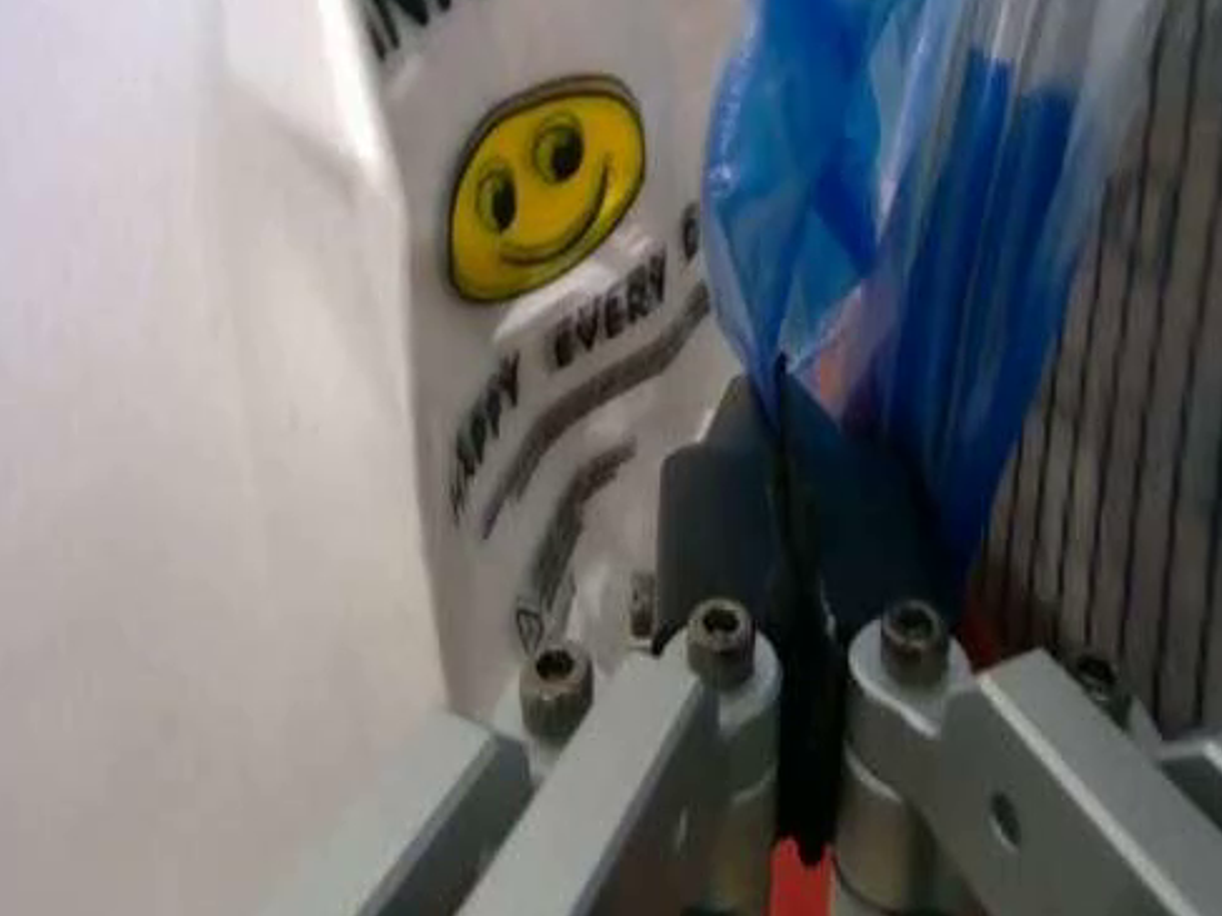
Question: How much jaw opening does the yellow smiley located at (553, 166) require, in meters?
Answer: Somewhere near 0.082m.

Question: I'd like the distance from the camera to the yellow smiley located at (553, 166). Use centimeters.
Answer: Looks like 36.6cm.

